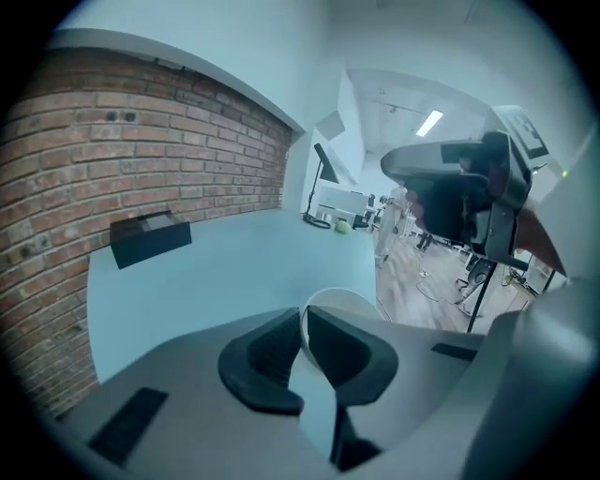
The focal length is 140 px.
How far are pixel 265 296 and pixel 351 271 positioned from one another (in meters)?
0.299

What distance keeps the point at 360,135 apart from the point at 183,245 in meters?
4.257

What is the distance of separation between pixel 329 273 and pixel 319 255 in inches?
4.38

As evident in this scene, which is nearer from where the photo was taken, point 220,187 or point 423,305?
point 220,187

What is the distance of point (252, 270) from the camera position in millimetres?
376

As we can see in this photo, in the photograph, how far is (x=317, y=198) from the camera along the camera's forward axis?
1.500 m

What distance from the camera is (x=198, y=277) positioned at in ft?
0.988

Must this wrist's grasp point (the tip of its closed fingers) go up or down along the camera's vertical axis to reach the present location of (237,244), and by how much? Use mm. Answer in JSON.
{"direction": "up", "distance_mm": 31}

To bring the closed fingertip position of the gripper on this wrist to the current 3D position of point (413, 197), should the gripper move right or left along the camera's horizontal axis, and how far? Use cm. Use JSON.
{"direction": "right", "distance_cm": 11.9}

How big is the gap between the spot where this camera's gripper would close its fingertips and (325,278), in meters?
0.305

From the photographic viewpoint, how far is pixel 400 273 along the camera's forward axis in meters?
2.019

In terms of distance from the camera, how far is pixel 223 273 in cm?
33.8

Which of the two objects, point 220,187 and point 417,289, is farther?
point 417,289

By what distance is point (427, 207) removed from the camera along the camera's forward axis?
0.404 feet

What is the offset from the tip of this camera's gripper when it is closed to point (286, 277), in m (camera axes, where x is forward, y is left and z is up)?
(0.265, 0.048, -0.055)

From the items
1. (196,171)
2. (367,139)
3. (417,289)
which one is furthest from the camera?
(367,139)

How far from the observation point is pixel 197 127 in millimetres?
441

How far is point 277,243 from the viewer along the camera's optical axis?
1.845 feet

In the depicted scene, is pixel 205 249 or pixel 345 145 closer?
pixel 205 249

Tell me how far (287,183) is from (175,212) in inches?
34.95

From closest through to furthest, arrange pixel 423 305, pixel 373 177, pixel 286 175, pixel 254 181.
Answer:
pixel 254 181 < pixel 286 175 < pixel 423 305 < pixel 373 177

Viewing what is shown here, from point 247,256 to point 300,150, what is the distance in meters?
1.021

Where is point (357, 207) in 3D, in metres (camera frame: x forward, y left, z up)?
(1.618, -0.681, 0.370)

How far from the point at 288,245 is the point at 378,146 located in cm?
616.5

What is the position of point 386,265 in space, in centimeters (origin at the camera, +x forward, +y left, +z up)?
(221.6, -148.4, -47.8)

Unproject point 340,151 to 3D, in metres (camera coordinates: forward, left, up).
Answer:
(1.961, -0.618, 1.355)

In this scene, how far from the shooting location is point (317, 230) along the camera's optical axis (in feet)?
2.710
